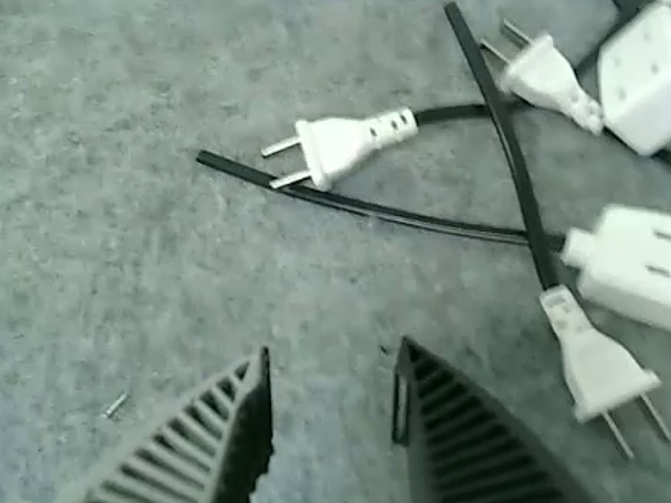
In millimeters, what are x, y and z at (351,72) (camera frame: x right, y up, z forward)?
(5, 58, 227)

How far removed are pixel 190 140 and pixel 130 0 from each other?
5.9cm

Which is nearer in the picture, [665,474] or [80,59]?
[665,474]

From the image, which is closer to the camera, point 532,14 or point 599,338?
point 599,338

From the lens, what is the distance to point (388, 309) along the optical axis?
0.201m

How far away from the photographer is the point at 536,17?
9.26 inches

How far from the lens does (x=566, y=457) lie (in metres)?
0.189

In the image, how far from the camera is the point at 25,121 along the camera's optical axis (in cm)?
22.5

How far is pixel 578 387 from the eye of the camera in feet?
0.613

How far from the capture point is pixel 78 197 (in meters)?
0.216

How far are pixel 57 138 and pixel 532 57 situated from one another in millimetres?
152

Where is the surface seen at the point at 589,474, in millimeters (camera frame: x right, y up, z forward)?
(67, -59, 188)

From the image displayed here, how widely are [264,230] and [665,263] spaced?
11.3cm

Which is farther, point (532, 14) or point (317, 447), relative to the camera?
point (532, 14)

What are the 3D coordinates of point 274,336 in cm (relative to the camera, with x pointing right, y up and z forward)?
(-1.7, -2.4, 20.0)

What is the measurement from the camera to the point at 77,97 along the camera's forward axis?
0.227m

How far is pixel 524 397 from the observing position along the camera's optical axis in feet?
0.636

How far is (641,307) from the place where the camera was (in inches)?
7.60

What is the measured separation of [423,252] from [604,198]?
56 mm

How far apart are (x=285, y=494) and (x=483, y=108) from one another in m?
0.129

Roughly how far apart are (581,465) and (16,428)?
156 mm
